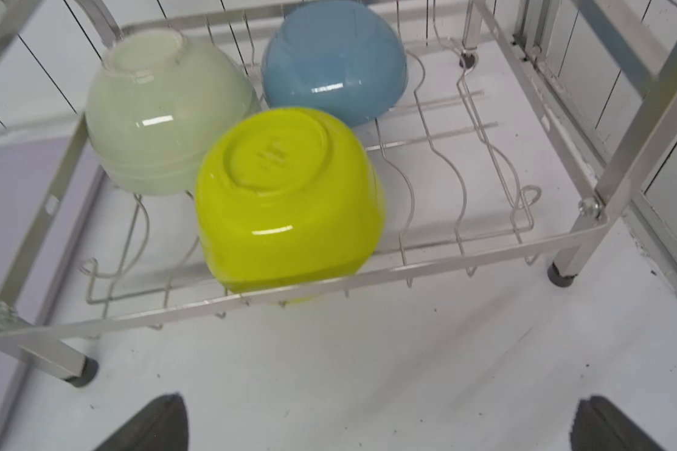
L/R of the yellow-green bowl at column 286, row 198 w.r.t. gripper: Left.
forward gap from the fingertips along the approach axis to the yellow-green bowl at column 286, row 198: 108 millimetres.
